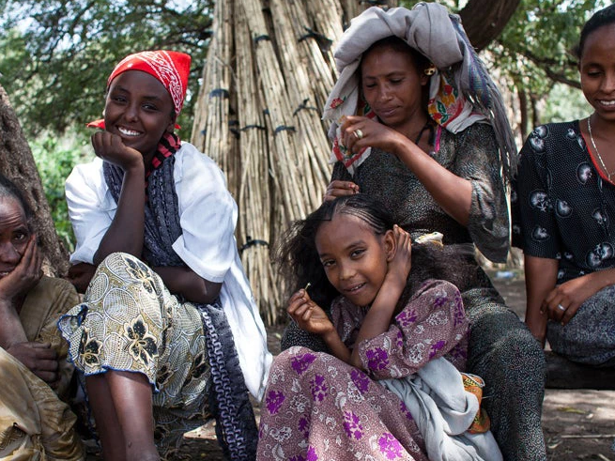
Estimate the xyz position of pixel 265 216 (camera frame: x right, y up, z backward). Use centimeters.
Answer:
(-26, 9, -497)

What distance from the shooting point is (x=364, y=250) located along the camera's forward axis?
251 cm

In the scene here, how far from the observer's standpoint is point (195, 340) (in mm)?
2572

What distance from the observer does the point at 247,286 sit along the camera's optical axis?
9.23 feet

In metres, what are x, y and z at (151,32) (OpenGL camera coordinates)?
(-1.74, 2.21, -8.87)

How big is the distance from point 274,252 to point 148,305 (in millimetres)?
2490

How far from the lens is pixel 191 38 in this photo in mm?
9227

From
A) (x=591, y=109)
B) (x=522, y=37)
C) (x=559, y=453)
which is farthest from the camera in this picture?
(x=591, y=109)

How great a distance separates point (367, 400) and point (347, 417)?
0.26 ft

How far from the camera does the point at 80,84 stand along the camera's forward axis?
886cm

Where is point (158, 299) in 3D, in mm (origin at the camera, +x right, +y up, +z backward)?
(-455, -212, -2421)

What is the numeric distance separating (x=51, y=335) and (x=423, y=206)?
4.44 feet

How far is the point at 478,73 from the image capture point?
2861mm

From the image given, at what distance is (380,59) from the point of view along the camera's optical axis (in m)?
2.90

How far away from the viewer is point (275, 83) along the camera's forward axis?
4.83m

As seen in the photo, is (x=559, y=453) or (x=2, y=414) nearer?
(x=2, y=414)

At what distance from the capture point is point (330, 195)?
2867mm

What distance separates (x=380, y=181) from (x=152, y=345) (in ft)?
3.65

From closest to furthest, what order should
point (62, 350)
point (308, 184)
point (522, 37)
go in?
point (62, 350) < point (308, 184) < point (522, 37)

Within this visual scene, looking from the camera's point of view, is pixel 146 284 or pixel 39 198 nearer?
pixel 146 284

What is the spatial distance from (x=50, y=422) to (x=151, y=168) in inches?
39.1

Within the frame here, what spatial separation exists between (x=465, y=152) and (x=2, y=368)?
5.58 ft

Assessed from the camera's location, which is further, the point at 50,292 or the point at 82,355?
the point at 50,292
